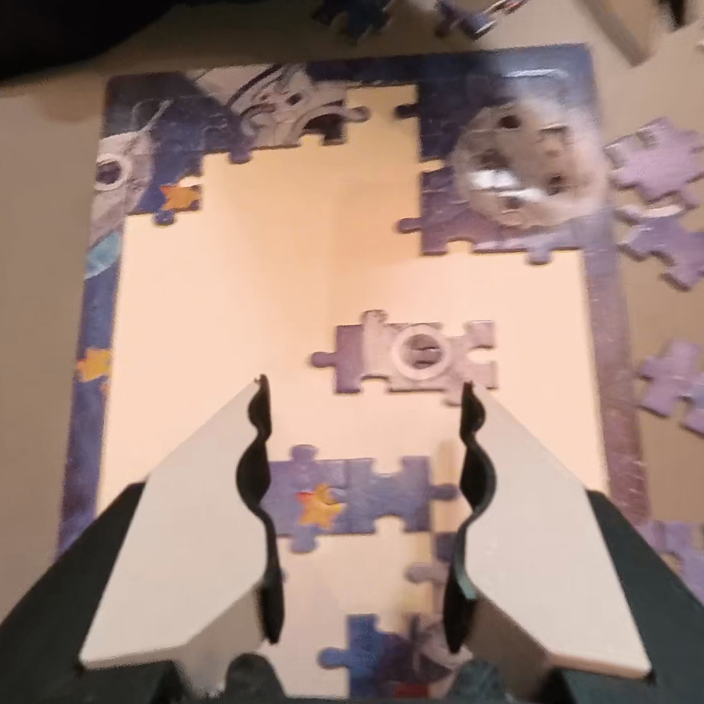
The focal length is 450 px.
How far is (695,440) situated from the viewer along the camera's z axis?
0.156m

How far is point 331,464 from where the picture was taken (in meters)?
0.165

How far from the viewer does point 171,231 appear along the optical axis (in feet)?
0.675

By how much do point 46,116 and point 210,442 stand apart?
210 mm

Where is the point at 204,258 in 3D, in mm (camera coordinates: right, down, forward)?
(-61, -36, 200)

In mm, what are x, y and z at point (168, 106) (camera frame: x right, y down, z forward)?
(-82, -106, 228)

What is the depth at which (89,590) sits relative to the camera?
66 millimetres

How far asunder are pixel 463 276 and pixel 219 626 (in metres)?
0.158

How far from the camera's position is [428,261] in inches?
7.52

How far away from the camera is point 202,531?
77 mm

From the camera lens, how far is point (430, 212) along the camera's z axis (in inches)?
7.75

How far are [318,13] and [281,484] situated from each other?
216 mm

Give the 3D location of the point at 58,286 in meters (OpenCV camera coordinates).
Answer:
(-0.123, -0.024, 0.201)

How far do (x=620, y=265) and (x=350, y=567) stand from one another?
0.512 ft

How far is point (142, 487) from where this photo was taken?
8.8 cm

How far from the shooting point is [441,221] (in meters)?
0.195
